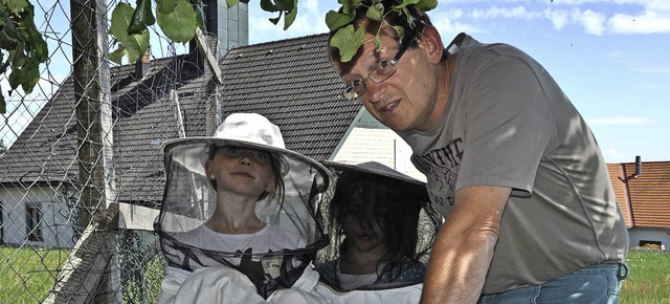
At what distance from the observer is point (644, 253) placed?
2184 centimetres

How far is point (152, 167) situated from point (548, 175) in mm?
3195

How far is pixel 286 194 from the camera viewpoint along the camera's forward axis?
3.08 m

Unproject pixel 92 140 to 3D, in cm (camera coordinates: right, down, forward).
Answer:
(-89, -4, 317)

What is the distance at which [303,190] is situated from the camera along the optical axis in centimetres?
312

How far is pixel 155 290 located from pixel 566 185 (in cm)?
259

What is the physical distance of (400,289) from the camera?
307 cm

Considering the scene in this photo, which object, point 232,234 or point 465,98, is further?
point 232,234

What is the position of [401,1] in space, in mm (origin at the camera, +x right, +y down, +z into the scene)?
(158, -357, 2053)

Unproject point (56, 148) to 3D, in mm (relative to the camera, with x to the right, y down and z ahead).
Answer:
(-1148, -15, 3557)

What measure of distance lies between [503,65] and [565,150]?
261mm

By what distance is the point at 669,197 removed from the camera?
36.8m

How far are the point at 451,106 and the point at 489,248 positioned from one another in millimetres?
436

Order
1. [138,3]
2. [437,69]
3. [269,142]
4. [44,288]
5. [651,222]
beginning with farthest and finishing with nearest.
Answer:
[651,222], [44,288], [269,142], [437,69], [138,3]

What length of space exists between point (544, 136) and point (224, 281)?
47.2 inches

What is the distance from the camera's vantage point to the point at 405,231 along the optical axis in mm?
3213

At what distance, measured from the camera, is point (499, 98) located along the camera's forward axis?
72.0 inches

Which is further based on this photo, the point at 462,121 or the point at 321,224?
the point at 321,224

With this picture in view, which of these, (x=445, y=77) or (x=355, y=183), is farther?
(x=355, y=183)

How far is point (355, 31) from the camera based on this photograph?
1.90m

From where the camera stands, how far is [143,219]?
11.2 ft

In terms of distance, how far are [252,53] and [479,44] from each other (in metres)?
13.8

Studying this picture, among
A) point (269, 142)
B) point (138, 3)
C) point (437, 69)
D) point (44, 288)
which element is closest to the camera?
point (138, 3)
